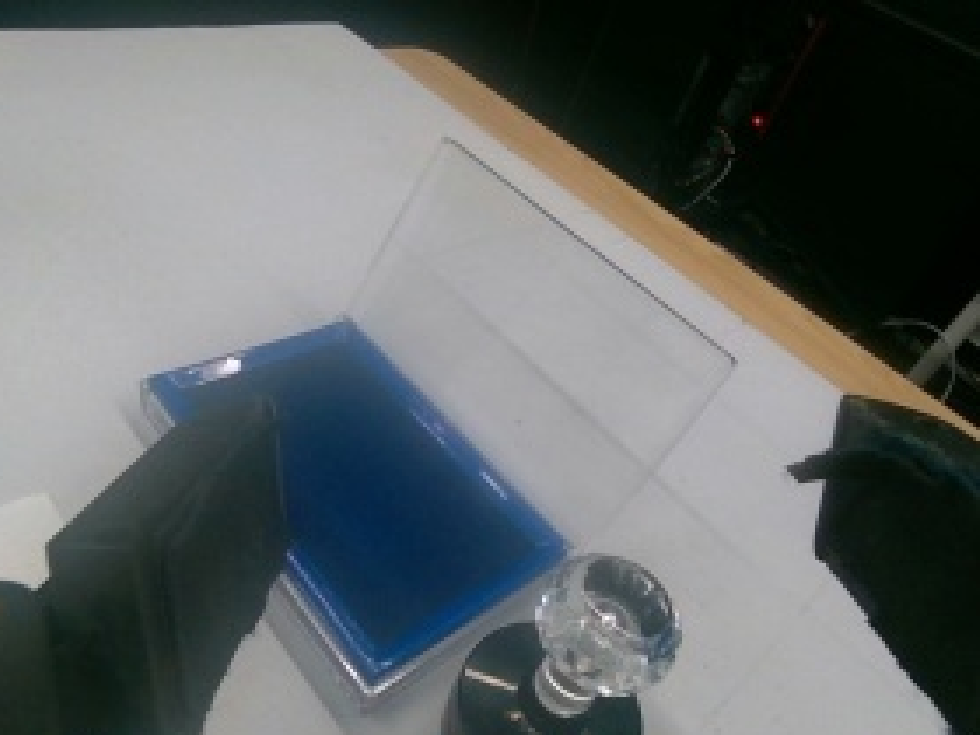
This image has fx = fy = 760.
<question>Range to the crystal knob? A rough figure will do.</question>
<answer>17 centimeters.</answer>
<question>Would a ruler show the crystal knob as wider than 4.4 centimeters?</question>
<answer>No.</answer>
